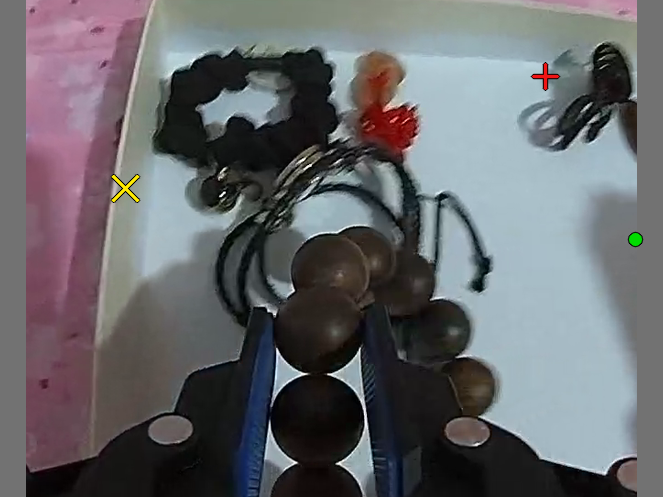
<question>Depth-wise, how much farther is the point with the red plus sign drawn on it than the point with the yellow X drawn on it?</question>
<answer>71 millimeters</answer>
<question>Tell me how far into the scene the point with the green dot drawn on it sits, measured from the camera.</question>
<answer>207 millimeters</answer>
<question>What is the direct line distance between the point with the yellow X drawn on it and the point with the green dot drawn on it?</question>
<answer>191 millimeters</answer>
